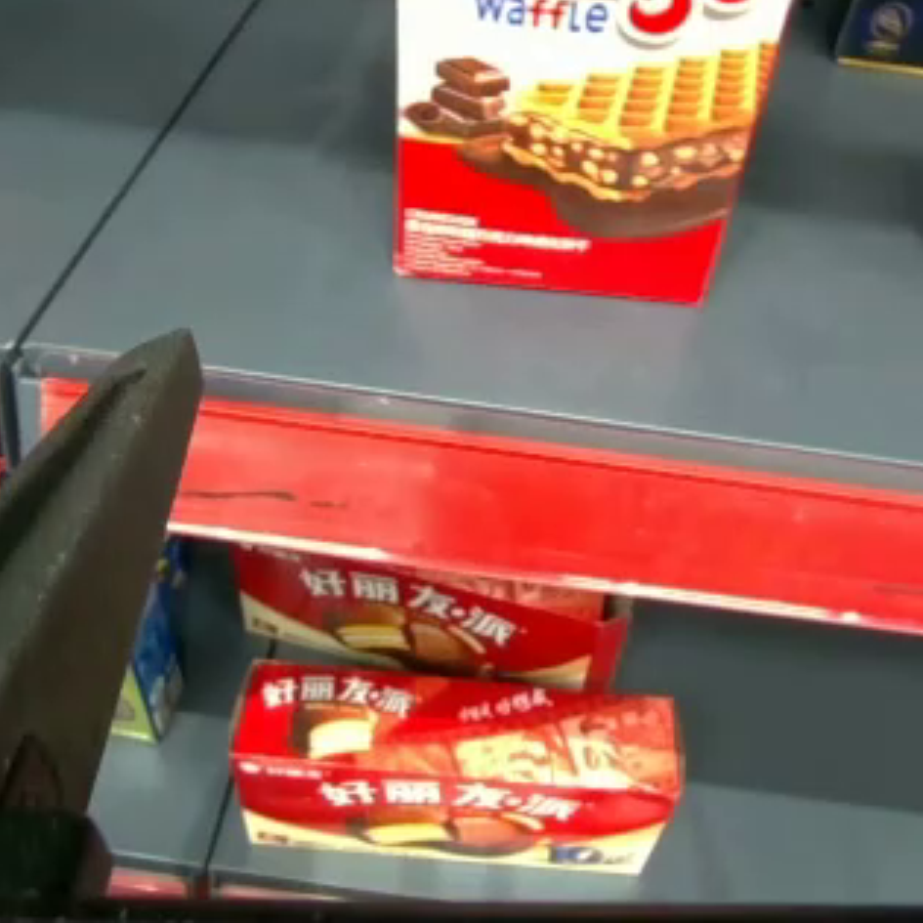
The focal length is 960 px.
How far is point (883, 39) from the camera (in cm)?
43.0
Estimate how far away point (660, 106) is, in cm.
25.2
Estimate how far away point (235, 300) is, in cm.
28.3
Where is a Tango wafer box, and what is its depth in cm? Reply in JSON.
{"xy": [581, 71], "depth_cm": 24.6}
